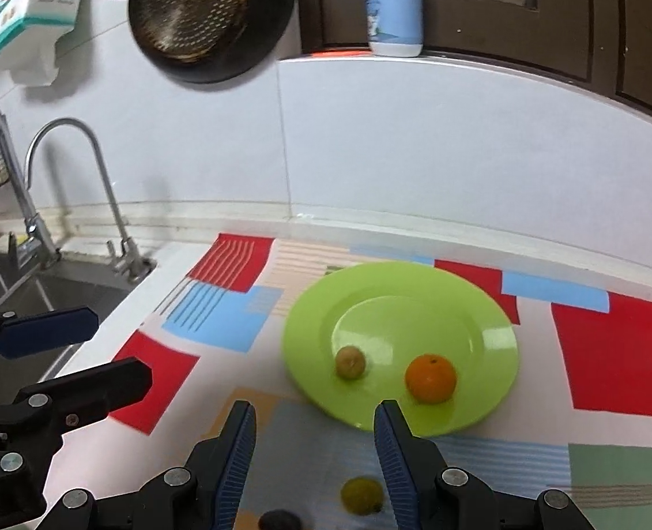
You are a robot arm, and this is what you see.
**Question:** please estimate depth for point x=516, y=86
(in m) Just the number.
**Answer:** 0.296

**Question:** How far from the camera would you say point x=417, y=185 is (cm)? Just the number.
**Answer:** 39.5

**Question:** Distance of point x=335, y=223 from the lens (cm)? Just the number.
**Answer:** 44.3

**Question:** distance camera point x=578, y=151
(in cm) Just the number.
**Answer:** 30.5

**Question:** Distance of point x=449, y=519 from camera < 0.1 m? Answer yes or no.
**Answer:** Yes.

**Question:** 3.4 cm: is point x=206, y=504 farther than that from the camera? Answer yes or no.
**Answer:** Yes.

